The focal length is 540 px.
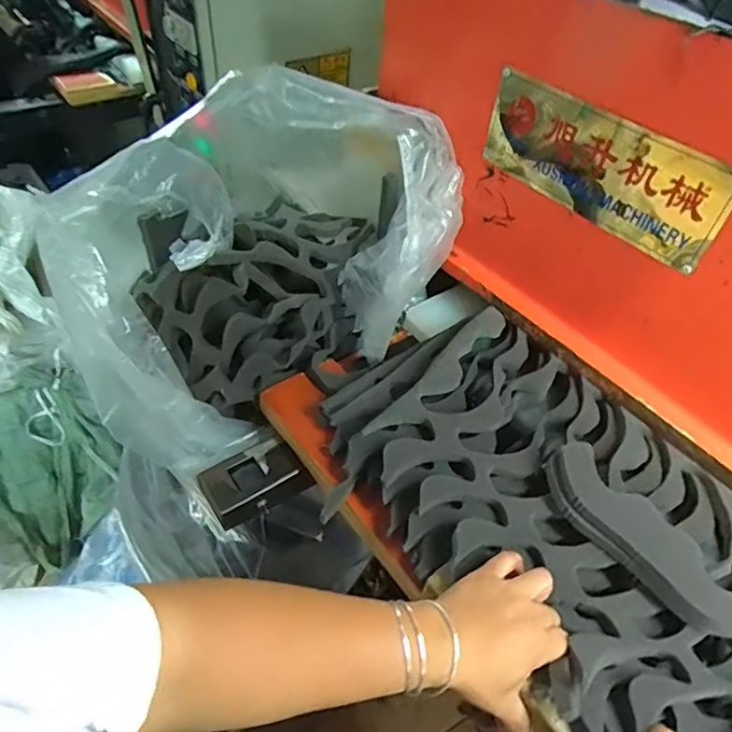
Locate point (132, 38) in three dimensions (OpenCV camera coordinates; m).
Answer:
(-0.481, -0.674, 1.117)

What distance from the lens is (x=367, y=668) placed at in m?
0.374

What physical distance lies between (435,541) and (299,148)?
1.841 feet

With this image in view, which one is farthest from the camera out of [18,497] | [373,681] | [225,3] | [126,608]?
[18,497]

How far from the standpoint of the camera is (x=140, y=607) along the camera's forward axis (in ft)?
1.059

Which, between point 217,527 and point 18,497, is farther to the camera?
point 18,497

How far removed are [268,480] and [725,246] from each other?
52.3cm

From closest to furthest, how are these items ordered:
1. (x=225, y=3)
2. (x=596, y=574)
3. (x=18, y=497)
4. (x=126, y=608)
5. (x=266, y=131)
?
(x=126, y=608) < (x=596, y=574) < (x=266, y=131) < (x=225, y=3) < (x=18, y=497)

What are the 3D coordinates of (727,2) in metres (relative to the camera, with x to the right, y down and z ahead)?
(0.323, -0.325, 0.484)

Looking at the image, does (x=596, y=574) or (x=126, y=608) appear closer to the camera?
(x=126, y=608)

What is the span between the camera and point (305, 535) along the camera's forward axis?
32.20 inches

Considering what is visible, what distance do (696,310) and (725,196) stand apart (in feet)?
0.384

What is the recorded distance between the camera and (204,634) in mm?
348

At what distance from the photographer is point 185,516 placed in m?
0.771

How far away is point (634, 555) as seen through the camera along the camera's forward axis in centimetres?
48.4

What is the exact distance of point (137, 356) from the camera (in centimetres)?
55.9

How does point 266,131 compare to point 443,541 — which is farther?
point 266,131

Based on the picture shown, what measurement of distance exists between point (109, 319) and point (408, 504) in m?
0.345

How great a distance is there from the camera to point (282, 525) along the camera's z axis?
795mm

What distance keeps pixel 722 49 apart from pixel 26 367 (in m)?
1.207

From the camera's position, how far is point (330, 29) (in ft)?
3.660

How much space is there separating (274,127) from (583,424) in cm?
54.0

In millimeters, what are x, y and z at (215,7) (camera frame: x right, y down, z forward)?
(-260, -618, 934)
